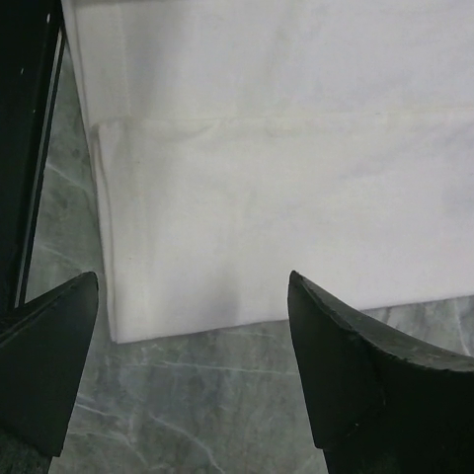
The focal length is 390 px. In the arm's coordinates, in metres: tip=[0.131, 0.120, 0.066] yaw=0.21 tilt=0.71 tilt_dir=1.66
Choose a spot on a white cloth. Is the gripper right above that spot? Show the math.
White cloth: pixel (322, 138)
Going straight down, the gripper lands at: (183, 250)
Offset right in the image ≈ 0.073 m
Offset up in the image ≈ 0.059 m
Image right, in the arm's axes = (cos(yaw), sin(yaw)) = (cos(0.21), sin(0.21)) = (0.978, 0.208)
Image up, in the arm's axes = (-sin(yaw), cos(yaw)) = (-0.208, 0.978)
Move = offset right * image right + offset up * image up = 0.073 * (0.978, 0.208) + 0.059 * (-0.208, 0.978) = (0.059, 0.073) m
Goal = tip + move = (0.131, 0.120) + (0.059, 0.073) = (0.190, 0.193) m
Length of the move = sqrt(0.059^2 + 0.073^2) = 0.094 m
Lined up (within 0.02 m)? 0.094 >= 0.02, so no
